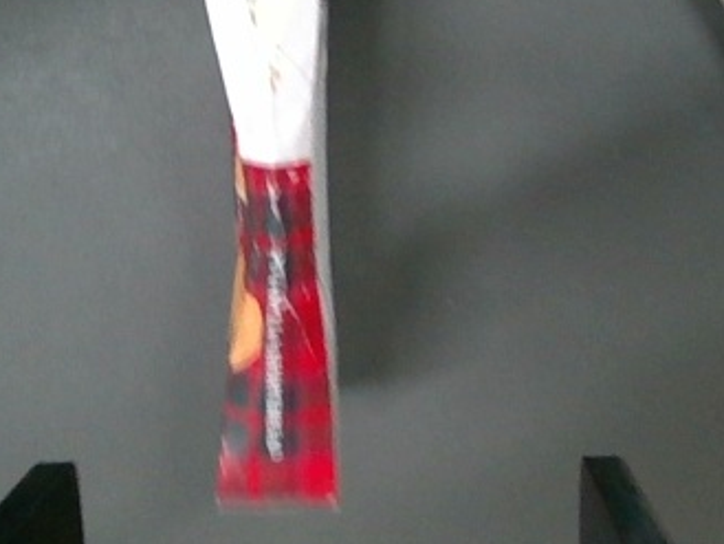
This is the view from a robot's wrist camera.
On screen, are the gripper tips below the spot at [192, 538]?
no
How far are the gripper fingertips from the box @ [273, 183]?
113 mm
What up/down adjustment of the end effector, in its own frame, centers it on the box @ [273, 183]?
up 39 mm
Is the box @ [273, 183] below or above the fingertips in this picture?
above
